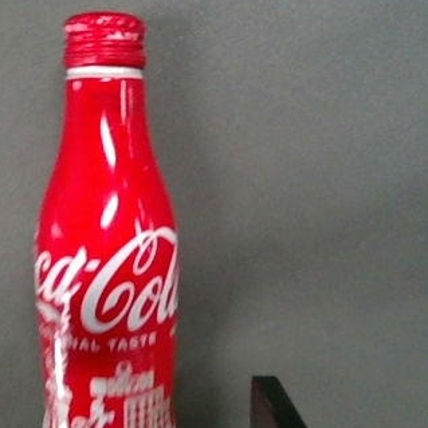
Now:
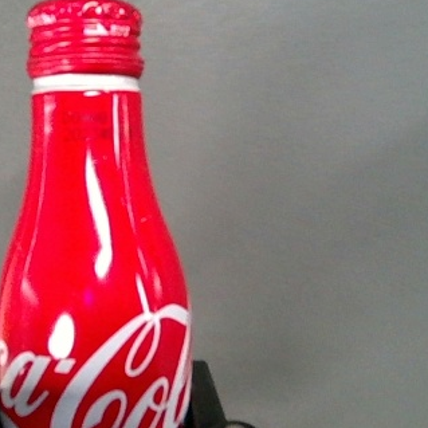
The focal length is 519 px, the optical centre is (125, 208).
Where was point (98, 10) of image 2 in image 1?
moved
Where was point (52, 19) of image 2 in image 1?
moved
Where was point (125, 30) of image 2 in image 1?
moved
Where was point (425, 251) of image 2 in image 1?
out of view
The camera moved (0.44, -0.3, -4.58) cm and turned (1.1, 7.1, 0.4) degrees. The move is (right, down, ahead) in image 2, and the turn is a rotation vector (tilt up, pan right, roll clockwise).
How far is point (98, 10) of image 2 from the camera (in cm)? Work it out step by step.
In image 1: it moved, so can't triangulate
Estimated depth ~ 11.2 cm
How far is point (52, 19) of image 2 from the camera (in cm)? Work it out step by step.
In image 1: it moved, so can't triangulate
Estimated depth ~ 11.2 cm
